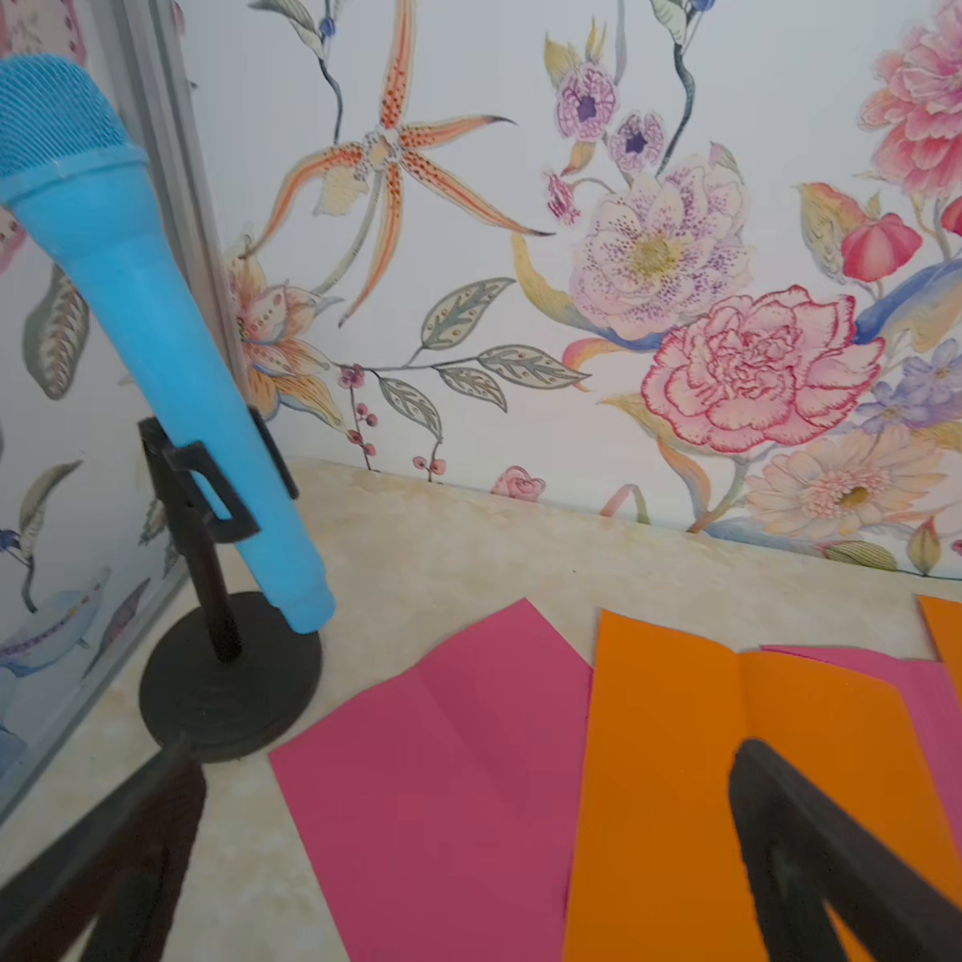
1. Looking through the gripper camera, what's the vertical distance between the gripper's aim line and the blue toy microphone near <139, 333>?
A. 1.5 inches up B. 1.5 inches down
A
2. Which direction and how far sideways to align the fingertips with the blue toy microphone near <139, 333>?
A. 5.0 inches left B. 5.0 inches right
A
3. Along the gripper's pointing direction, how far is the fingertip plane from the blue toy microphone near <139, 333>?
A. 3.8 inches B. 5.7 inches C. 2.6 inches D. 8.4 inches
B
